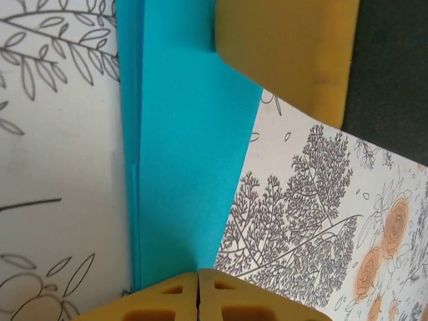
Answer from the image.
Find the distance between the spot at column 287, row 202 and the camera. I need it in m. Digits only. 0.124
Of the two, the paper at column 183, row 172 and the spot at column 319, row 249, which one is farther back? spot at column 319, row 249
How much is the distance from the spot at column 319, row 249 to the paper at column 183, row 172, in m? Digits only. 0.092
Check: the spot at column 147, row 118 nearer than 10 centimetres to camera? yes
